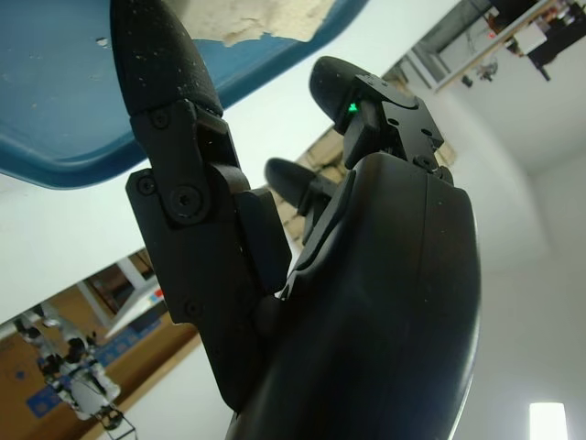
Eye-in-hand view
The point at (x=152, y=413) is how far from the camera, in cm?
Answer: 278.1 centimeters
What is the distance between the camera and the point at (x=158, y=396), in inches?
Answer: 113.2 inches
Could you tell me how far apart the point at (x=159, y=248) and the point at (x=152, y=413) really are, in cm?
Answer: 361.8 centimeters
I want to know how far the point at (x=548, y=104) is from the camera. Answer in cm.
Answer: 312.9 centimeters
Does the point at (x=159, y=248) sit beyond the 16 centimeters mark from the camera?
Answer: no
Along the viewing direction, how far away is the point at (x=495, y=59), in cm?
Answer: 309.9 centimeters
